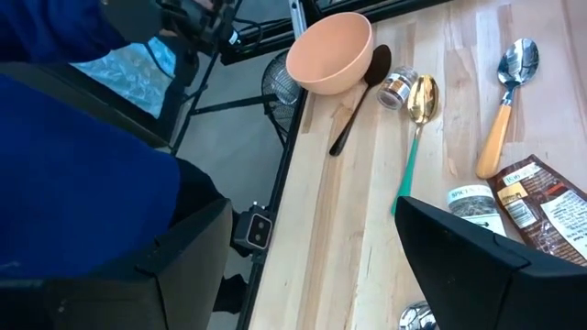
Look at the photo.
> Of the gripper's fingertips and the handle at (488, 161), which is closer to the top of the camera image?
The handle at (488, 161).
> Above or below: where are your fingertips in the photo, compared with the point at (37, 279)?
Above.
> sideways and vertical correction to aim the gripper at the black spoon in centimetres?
Right: 13.2 cm, up: 3.3 cm.
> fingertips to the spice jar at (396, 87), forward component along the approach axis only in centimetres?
~33.3 cm.
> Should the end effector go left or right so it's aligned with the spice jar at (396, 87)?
Right.
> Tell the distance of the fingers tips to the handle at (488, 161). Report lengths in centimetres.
~31.6 cm.
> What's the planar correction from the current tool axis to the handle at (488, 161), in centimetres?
Right: 21.5 cm, down: 6.3 cm.
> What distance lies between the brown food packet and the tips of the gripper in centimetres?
~28.7 cm.
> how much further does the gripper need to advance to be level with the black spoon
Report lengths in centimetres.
~41.4 cm.
